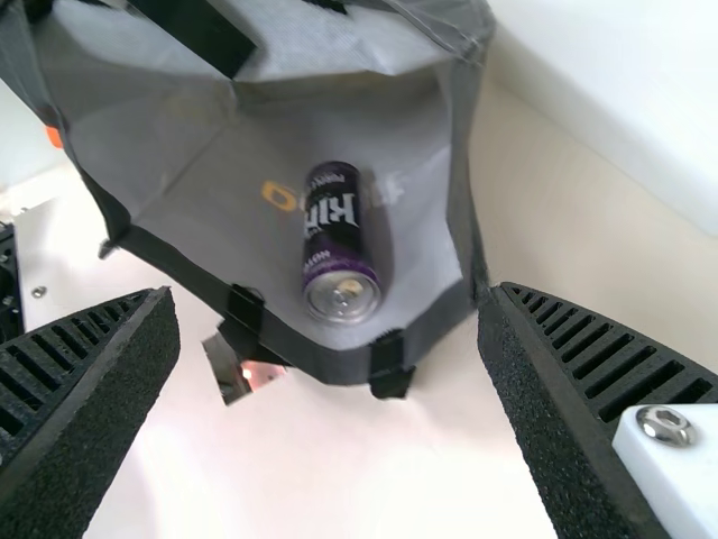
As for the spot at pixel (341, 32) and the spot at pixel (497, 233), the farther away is the spot at pixel (497, 233).
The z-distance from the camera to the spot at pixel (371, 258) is 33.3 cm.
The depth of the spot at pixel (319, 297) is 31.4 cm.
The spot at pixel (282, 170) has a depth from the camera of 45.4 cm.
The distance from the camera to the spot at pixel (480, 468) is 31.8 cm.
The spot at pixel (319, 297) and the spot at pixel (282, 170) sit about 19.2 cm from each other.
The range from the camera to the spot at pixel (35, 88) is 21.7 cm.
